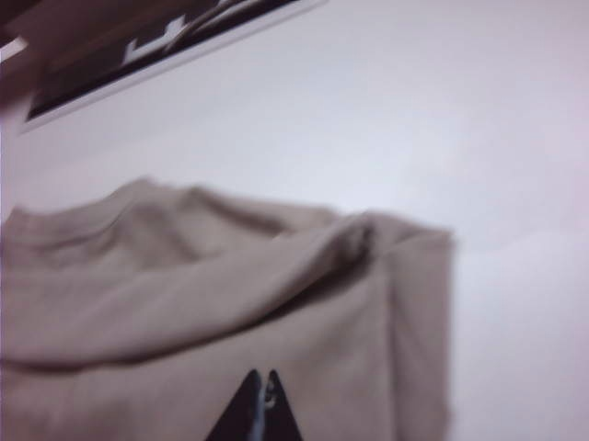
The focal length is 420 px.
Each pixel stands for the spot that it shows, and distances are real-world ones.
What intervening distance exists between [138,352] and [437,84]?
0.247 m

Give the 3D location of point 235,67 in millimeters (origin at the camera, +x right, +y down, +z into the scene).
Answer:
(-51, -120, 332)

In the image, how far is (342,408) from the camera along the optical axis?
0.198m

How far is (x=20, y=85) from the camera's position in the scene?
0.536 m

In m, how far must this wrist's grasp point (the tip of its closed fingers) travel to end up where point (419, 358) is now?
0.111

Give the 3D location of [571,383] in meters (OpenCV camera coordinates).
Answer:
(0.105, 0.064, 0.162)

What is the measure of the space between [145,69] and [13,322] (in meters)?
0.245

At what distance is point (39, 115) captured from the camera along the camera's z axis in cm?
47.6

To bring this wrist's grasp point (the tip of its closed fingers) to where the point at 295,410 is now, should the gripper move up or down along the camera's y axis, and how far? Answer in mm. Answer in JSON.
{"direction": "down", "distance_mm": 58}

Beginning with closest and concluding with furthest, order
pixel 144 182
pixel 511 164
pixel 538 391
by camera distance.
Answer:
pixel 538 391
pixel 511 164
pixel 144 182

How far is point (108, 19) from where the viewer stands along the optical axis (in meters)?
0.445

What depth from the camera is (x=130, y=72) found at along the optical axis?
1.347 ft

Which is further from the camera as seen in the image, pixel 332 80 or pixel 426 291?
pixel 332 80

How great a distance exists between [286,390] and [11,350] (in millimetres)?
219

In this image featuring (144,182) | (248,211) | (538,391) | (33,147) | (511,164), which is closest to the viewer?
(538,391)

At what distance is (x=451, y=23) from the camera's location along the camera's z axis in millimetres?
244

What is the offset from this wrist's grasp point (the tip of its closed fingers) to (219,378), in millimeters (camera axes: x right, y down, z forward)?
(-37, 54, 142)

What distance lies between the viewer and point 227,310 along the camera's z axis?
25.1 cm

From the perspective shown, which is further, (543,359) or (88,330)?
(88,330)

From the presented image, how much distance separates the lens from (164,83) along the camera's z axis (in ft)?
1.224

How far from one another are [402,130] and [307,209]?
0.232 ft

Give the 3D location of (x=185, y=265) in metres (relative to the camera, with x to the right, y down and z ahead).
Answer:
(-0.077, 0.031, 0.282)

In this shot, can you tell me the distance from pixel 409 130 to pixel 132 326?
0.220 m

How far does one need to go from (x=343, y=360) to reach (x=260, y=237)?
0.091m

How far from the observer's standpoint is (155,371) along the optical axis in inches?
10.35

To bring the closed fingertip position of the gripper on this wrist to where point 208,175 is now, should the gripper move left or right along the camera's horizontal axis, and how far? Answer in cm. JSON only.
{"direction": "left", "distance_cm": 5.7}

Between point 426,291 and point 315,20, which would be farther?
point 315,20
